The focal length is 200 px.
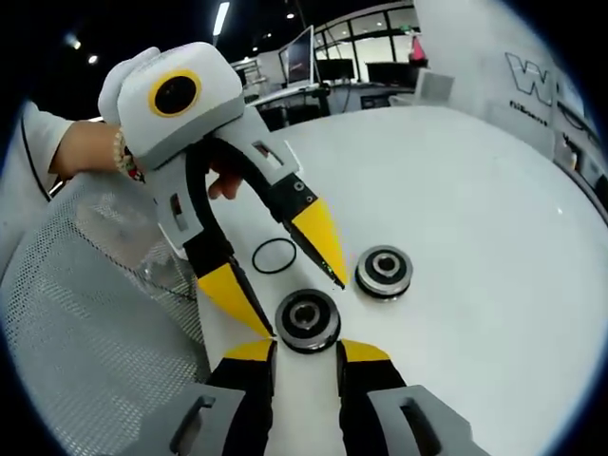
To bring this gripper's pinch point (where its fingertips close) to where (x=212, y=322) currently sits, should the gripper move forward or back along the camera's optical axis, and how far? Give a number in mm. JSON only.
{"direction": "forward", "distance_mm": 23}

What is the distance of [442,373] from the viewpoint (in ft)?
0.292

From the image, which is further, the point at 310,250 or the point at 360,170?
the point at 360,170

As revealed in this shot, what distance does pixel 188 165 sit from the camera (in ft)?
0.339

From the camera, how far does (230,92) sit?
0.287ft

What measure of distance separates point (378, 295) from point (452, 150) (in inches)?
14.79

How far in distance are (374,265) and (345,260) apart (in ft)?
0.121

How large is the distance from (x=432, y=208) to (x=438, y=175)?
9.1cm

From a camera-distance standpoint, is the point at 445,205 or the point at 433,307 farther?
the point at 445,205

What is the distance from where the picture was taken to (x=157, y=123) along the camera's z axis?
0.072m

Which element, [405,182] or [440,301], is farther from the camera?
[405,182]

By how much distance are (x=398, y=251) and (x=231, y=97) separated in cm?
15.7

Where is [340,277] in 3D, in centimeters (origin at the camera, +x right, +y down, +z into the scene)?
(1.9, 1.9, 10.7)

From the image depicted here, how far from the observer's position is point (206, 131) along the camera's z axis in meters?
0.100

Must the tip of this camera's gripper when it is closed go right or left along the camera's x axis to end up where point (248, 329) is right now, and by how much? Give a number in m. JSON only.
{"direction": "left", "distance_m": 0.049}

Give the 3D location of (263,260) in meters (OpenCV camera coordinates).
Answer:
(-0.040, 0.017, 0.186)

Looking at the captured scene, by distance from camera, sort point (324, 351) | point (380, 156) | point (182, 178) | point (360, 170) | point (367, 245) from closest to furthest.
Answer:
point (182, 178) < point (324, 351) < point (367, 245) < point (360, 170) < point (380, 156)

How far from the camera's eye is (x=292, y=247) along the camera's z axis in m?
0.191

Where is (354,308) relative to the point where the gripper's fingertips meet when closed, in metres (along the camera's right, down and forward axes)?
(0.031, -0.014, 0.013)

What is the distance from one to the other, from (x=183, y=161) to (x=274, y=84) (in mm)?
5365

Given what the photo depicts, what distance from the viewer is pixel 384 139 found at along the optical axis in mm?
355

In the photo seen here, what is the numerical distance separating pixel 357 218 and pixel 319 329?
0.126m

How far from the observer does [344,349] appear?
9.4cm

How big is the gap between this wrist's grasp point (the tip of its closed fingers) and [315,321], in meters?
0.016

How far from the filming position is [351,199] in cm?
22.8

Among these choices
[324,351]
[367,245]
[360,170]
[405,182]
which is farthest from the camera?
[360,170]

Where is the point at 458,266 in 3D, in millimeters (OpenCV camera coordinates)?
(134, 21, 140)
